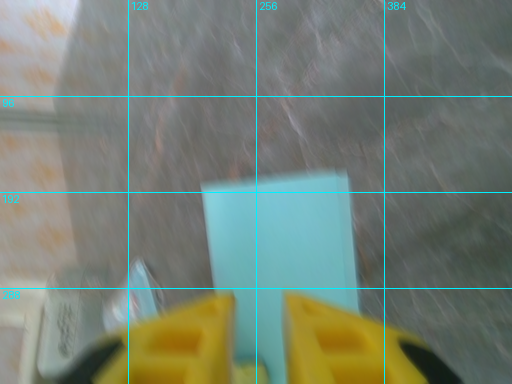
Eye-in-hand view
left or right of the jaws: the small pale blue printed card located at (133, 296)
left
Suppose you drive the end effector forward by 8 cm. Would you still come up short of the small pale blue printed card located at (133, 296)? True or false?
True
